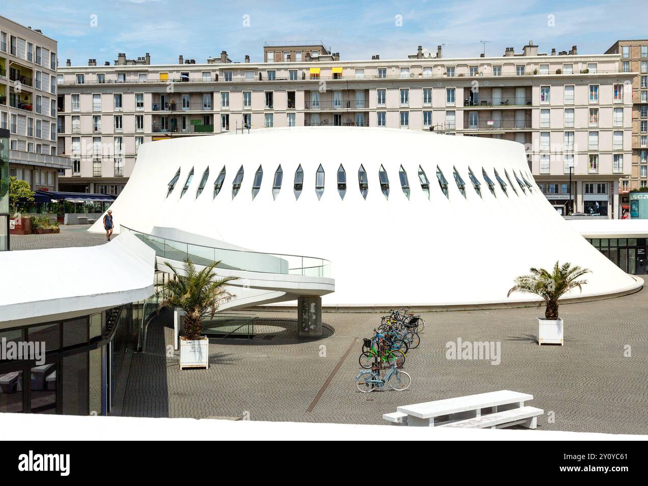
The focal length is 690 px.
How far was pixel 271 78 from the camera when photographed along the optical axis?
74556mm

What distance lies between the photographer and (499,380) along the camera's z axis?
59.9 ft

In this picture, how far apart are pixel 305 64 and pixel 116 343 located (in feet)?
199

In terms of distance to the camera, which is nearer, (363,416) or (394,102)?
(363,416)

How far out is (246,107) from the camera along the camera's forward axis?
239 feet

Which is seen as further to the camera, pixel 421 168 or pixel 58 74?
pixel 58 74

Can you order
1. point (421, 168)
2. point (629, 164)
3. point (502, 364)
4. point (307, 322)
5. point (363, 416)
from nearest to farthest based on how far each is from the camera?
point (363, 416)
point (502, 364)
point (307, 322)
point (421, 168)
point (629, 164)

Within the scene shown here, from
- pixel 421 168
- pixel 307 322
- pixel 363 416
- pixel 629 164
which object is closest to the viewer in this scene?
pixel 363 416

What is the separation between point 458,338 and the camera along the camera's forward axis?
969 inches

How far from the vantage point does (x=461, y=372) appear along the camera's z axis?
1936 centimetres

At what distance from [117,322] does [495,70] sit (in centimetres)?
6573

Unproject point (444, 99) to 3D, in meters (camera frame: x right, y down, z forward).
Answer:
(12.36, -14.68, 71.26)

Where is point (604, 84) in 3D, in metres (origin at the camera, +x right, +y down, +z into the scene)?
(28.45, -16.11, 70.47)

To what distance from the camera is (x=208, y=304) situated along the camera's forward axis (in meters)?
20.4

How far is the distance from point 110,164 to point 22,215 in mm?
57038

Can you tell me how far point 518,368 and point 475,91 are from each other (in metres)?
55.6

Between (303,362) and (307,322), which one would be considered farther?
(307,322)

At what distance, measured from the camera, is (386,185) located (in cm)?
3591

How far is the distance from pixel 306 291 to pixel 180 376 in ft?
22.2

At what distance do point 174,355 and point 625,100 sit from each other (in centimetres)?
6226

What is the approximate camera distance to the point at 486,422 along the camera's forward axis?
13.0 metres

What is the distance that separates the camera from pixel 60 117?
246 ft

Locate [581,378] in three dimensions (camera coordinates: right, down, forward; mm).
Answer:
(6835, 3606, 18430)
